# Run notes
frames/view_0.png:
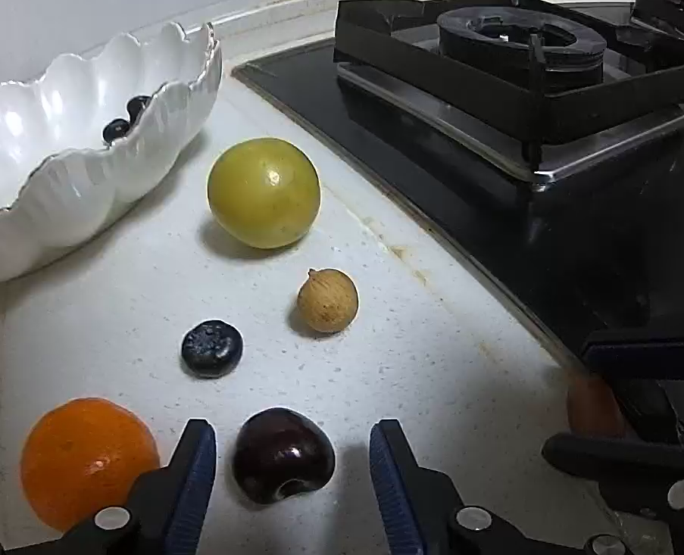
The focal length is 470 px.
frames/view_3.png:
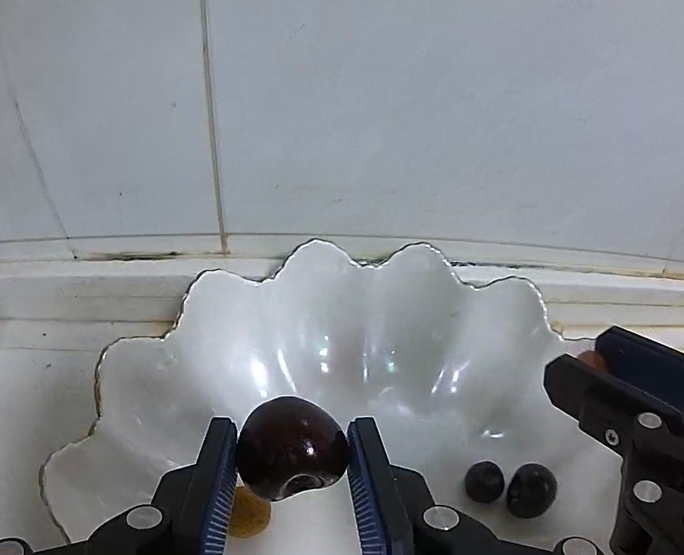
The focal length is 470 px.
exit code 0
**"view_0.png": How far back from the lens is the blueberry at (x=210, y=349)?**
155 millimeters

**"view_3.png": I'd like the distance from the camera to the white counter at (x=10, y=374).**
249 millimeters

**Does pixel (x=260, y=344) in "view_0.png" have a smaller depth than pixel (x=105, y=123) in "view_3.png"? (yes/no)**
yes

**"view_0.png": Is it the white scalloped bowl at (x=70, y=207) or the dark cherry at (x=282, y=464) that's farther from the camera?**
the white scalloped bowl

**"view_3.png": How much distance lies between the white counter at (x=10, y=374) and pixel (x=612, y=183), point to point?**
416 millimeters

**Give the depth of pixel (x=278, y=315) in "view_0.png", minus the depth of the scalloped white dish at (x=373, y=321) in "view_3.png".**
-83 millimeters

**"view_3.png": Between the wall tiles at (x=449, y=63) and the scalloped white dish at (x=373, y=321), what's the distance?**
145 millimeters

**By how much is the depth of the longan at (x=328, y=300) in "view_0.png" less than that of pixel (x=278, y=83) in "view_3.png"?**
53 millimeters

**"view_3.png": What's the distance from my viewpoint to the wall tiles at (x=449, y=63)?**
209 millimeters

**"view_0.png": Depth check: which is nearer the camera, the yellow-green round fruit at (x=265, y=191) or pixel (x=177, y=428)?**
pixel (x=177, y=428)

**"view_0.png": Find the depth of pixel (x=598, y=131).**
207 millimeters

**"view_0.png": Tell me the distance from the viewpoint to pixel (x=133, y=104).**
287 millimeters

